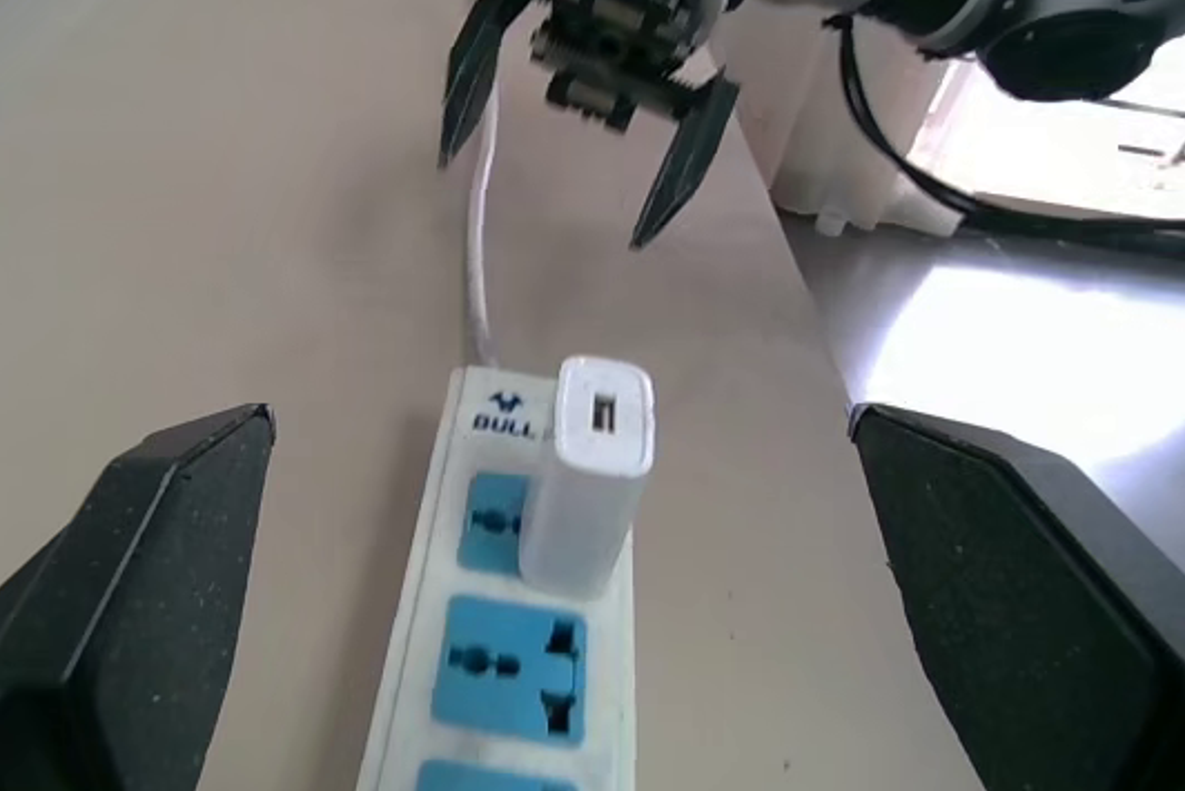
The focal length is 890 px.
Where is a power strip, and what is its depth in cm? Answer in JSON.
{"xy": [493, 780], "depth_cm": 17.7}
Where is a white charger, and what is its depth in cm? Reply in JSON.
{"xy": [582, 500], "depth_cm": 19.5}
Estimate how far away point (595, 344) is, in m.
0.341
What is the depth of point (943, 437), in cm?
8.6
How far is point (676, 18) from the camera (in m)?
0.315
